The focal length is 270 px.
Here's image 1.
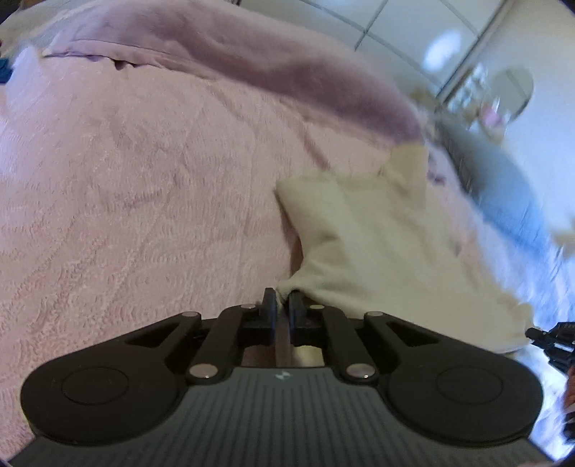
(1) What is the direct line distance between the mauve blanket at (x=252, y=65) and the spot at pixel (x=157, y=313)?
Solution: 347 mm
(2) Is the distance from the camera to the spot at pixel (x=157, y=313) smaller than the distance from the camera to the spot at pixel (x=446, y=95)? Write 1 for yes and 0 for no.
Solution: 1
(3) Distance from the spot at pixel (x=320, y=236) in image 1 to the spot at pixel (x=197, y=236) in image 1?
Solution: 89 mm
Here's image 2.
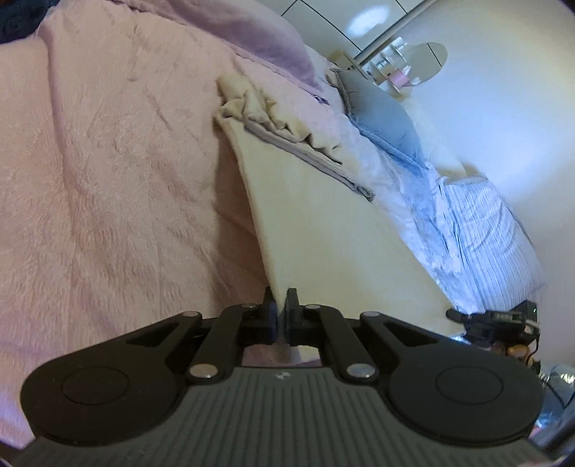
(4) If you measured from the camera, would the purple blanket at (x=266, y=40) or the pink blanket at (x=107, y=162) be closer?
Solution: the pink blanket
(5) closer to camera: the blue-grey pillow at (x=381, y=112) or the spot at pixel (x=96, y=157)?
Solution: the spot at pixel (x=96, y=157)
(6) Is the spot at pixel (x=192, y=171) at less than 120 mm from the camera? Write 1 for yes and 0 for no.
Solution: 0
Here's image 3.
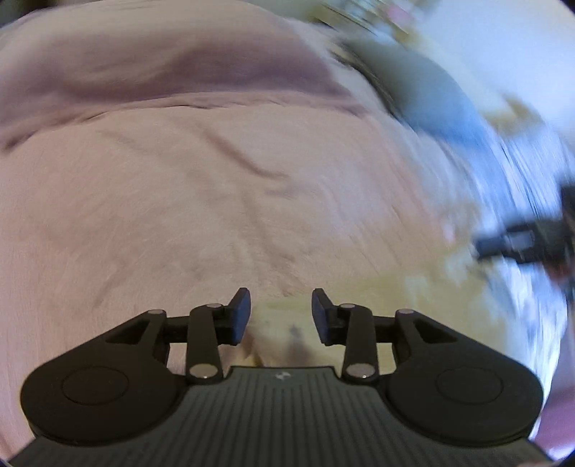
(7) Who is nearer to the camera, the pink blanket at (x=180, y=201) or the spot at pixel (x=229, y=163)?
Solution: the pink blanket at (x=180, y=201)
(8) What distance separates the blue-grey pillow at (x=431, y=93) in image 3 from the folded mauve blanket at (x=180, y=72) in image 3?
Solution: 607 mm
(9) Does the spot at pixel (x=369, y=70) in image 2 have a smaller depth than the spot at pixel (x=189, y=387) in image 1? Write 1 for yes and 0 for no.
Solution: 0
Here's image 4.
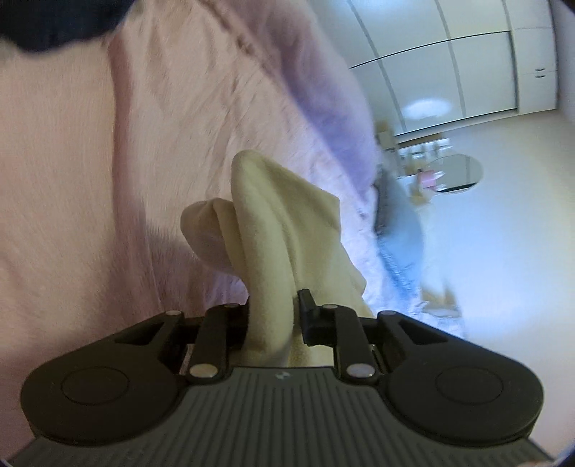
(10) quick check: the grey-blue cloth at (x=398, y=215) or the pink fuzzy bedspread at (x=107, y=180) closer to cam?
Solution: the pink fuzzy bedspread
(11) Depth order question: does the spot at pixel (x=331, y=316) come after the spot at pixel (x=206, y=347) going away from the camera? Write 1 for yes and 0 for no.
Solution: 1
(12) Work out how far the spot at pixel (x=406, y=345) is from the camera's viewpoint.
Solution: 69 mm
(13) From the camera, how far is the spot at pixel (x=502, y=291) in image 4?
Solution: 1290 mm
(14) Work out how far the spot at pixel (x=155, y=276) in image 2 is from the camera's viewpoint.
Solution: 191 mm
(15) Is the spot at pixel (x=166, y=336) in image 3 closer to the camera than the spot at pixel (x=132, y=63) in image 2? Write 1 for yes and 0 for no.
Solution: 1
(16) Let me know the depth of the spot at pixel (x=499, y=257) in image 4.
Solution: 1367 mm
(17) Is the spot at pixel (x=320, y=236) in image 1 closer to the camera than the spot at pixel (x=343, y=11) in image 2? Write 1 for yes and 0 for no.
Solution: 1
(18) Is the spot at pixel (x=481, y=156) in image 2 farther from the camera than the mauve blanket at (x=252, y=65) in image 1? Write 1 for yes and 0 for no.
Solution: 1
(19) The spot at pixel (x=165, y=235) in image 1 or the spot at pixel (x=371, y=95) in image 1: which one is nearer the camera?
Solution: the spot at pixel (x=165, y=235) in image 1
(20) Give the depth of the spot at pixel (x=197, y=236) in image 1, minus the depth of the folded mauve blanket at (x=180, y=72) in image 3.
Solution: -132 mm
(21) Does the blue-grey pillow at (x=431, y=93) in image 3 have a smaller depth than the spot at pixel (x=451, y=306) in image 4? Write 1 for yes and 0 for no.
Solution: 1
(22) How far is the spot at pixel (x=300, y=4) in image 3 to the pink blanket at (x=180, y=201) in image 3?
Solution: 1849 mm
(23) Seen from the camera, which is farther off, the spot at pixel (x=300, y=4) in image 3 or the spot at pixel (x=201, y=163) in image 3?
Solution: the spot at pixel (x=300, y=4) in image 3
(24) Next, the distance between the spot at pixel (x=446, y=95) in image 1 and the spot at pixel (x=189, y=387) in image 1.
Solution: 2103 mm
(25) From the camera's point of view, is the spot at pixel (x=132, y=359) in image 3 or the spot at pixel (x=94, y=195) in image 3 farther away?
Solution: the spot at pixel (x=94, y=195) in image 3
